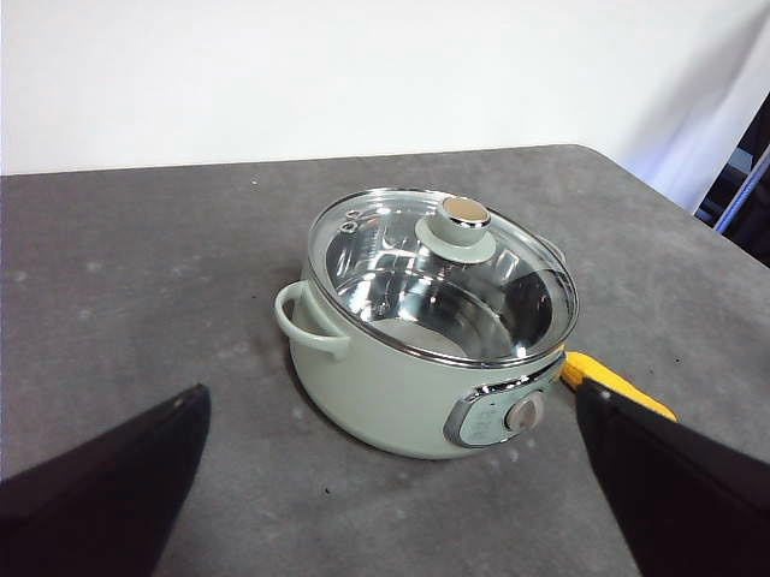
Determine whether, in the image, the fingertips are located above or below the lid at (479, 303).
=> Below.
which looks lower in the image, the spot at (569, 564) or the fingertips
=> The spot at (569, 564).
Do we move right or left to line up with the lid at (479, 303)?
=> Right.
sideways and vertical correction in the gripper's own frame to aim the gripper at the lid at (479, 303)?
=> 88 millimeters to the right, then 138 millimeters down.
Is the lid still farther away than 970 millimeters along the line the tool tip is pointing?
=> No.
